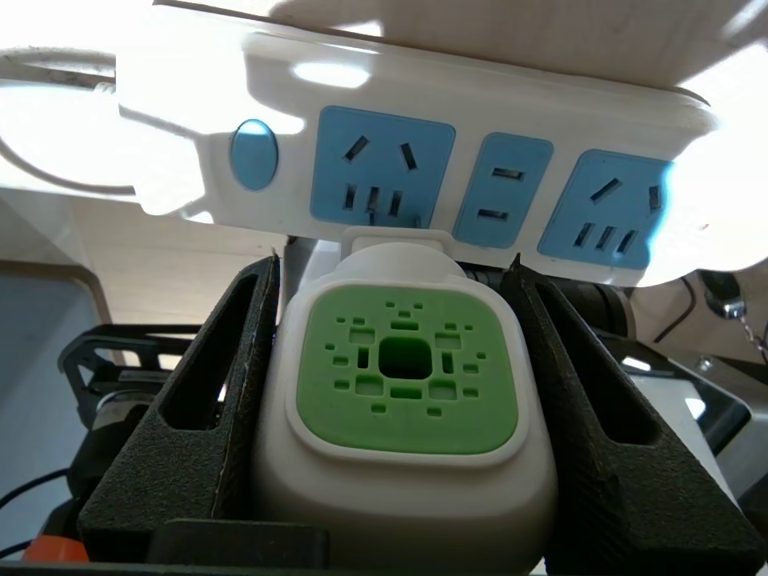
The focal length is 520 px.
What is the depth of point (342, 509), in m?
0.07
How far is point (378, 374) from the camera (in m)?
0.08
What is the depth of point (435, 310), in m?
0.09
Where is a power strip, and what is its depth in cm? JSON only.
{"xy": [442, 161], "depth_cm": 14.4}
